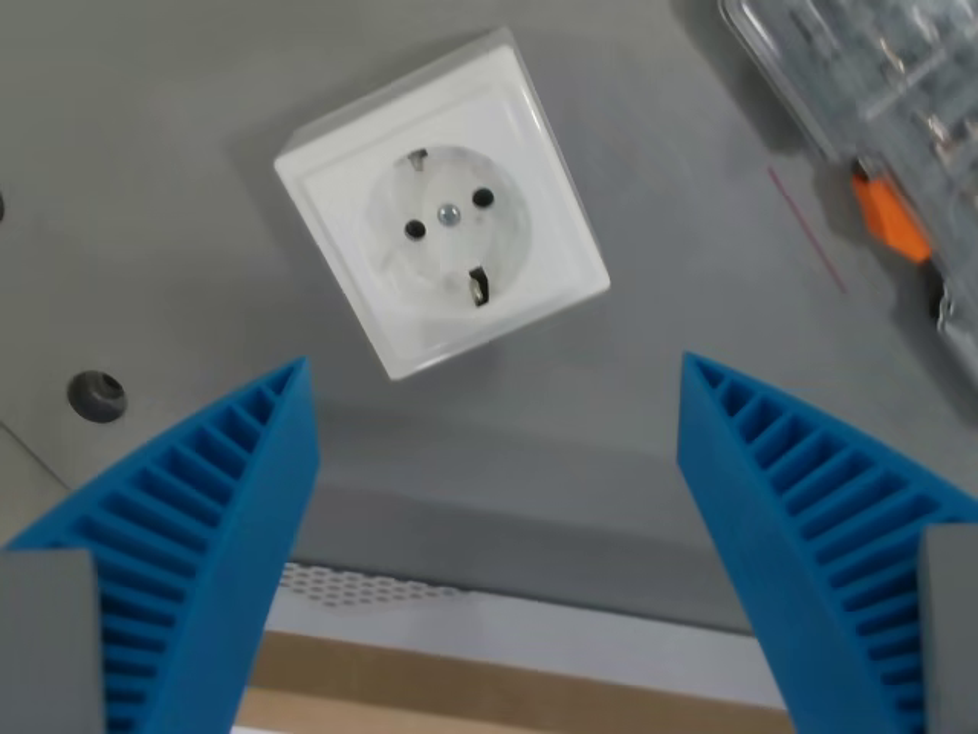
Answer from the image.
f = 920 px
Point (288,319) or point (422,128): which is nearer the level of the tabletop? Point (288,319) is lower.
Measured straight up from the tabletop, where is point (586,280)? It's 1.9 inches up.
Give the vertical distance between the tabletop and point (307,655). Its height is 1.7 inches.
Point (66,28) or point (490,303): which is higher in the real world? Point (490,303) is higher.
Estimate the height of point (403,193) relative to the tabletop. Its height is 1.4 inches.
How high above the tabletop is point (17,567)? It's 7.1 inches up.
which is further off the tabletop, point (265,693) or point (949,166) Point (265,693) is higher.
